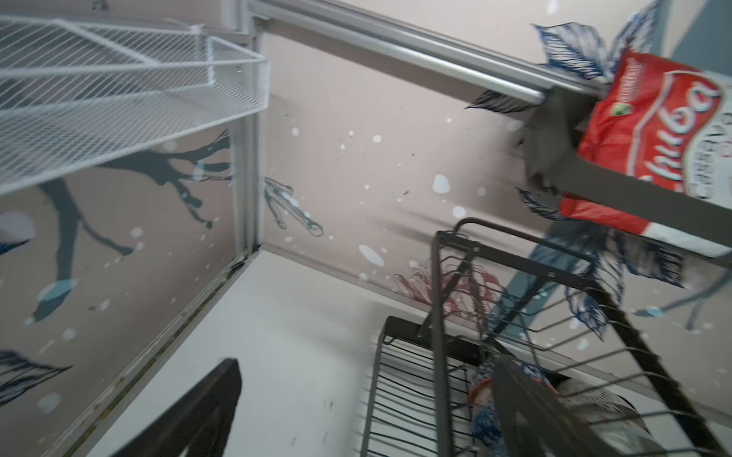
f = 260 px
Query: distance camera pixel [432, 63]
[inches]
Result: About 12.9 in.
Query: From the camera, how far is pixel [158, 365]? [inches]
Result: About 13.9 in.
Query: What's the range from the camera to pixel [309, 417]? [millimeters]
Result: About 350 mm.
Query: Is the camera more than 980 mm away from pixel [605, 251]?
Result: No.
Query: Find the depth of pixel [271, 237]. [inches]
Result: About 23.1 in.
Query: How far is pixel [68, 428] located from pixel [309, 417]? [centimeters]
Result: About 29.7 cm.
